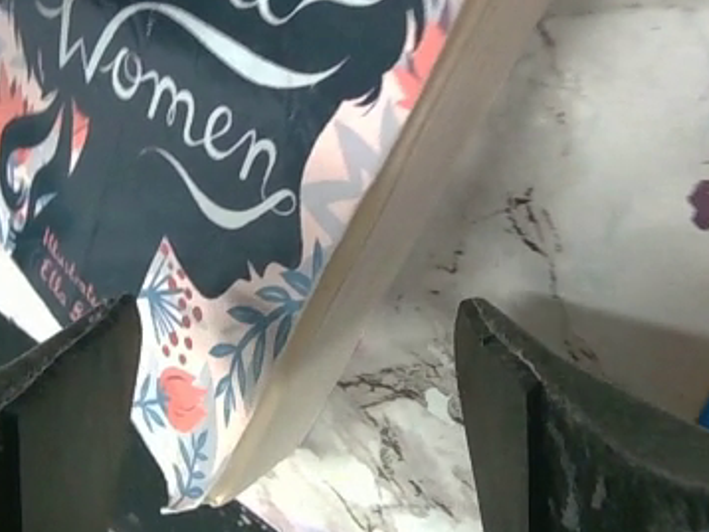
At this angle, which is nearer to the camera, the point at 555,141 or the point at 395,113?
the point at 395,113

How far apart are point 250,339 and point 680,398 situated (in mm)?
83

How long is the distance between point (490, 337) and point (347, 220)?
0.106 feet

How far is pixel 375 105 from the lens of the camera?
0.12 m

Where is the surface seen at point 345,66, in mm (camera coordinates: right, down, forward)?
(-1, -32, 124)

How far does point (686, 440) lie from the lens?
8.2 cm

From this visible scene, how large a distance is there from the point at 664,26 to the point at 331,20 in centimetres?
5.4

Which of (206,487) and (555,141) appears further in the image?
(206,487)

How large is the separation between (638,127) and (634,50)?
1.3cm

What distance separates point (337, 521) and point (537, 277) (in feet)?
0.32

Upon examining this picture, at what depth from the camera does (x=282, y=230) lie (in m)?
0.15

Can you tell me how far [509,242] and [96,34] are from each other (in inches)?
4.00

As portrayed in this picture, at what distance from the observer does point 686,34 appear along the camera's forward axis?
0.402 feet

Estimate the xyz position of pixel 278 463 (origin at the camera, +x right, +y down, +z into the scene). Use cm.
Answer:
(-2.0, 5.0, 20.1)

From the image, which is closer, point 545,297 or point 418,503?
point 545,297

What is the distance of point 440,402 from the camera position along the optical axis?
17.8 centimetres

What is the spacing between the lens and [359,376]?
191 millimetres

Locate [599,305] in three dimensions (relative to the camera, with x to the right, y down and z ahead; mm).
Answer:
(46, 7, 147)

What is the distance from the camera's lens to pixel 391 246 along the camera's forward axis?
0.504 feet

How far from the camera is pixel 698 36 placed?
12.2 cm

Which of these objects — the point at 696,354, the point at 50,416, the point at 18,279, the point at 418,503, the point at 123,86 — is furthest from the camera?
the point at 18,279

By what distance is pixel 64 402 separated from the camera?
0.11m

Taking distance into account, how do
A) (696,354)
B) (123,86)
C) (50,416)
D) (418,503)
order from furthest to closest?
(418,503) → (123,86) → (696,354) → (50,416)
